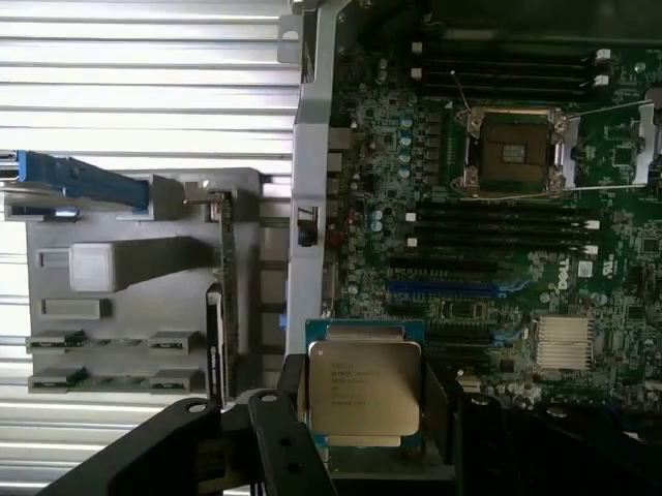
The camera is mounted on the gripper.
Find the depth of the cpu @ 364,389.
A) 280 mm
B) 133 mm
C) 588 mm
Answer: B
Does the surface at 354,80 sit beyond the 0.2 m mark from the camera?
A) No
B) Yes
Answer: B
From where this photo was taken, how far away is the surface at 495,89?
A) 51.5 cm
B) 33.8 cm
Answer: B
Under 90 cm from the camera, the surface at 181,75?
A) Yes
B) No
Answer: A
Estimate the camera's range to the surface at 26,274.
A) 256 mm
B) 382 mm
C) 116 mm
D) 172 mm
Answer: B
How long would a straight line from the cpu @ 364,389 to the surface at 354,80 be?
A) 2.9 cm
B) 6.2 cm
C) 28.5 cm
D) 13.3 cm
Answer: C
